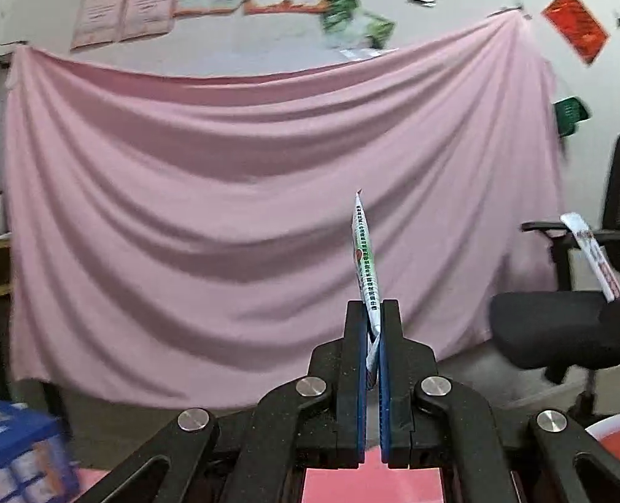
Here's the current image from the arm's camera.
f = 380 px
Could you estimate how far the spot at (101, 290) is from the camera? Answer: 37 inches
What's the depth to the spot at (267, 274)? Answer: 40 inches
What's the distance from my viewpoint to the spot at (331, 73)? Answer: 40 inches
